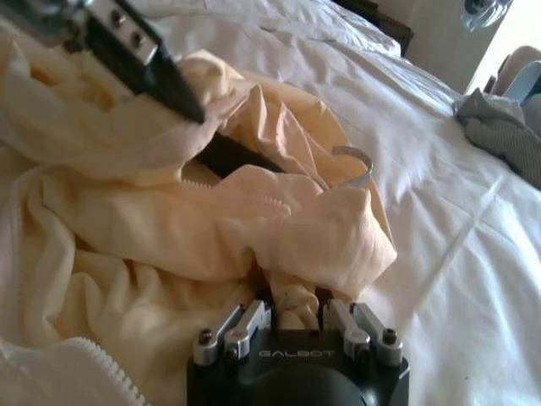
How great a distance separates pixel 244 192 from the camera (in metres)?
0.21

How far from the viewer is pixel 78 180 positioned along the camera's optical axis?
0.19 meters

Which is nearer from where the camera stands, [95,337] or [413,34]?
[95,337]

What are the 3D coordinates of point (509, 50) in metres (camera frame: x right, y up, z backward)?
(2.240, 1.127, -2.603)

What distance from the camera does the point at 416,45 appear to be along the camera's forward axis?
2.71 metres

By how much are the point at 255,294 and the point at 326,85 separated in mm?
490

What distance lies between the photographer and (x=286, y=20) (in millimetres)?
814

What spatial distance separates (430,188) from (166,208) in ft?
1.22

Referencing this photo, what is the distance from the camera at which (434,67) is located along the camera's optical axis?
102.59 inches

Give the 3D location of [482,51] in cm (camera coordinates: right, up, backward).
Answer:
(180.2, 101.9, -236.1)

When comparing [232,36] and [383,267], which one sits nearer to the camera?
[383,267]

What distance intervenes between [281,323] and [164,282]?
82 millimetres

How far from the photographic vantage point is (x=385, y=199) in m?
0.35

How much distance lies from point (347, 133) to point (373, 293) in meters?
0.25

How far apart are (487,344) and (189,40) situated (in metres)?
0.55

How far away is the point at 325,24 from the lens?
0.93 m

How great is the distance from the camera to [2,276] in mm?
156

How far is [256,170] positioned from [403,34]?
2934 mm

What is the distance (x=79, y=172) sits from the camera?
187 mm

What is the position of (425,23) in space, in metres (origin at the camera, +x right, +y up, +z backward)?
(1.465, 1.340, -2.635)

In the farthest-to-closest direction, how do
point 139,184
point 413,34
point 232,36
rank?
point 413,34 → point 232,36 → point 139,184

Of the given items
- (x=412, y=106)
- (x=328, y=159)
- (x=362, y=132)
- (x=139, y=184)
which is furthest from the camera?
(x=412, y=106)

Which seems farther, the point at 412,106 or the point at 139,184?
the point at 412,106
